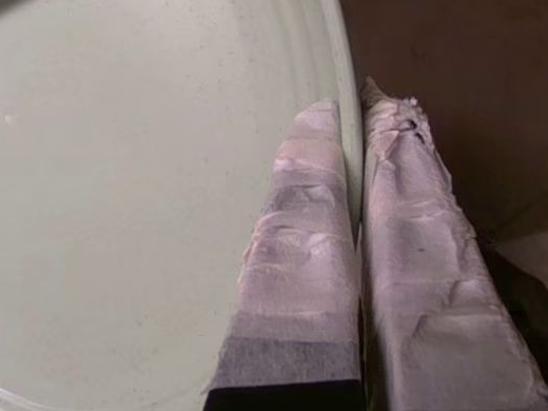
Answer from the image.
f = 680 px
I'd like to know the distance between the spot at pixel column 301, row 80 and the spot at pixel column 439, row 77. I need it in cm. Digits only. Answer: 57.6
Tell me how far into the scene the spot at pixel column 301, row 80 sits, measured from the camera. I need it in cm. Digits only. Answer: 14.7
depth check: the spot at pixel column 434, row 82 vs the spot at pixel column 243, row 25, which is farther Answer: spot at pixel column 434, row 82
Please compute the straight-line distance between the spot at pixel column 33, row 278 and the spot at pixel column 243, row 25. I need it in cm. Digits only. Answer: 9.6
Is the spot at pixel column 236, row 87 farther from the camera than the spot at pixel column 439, row 77? Answer: no
From the camera, how far is the spot at pixel column 251, row 89, in cm? Digits only. Answer: 15.5
Let me know the depth of the spot at pixel column 33, row 278. I need it in cm. Digits only. Answer: 19.5
What distance is there between the spot at pixel column 434, row 82 and the spot at pixel column 236, row 87, in cm? Digits only. Answer: 57.2
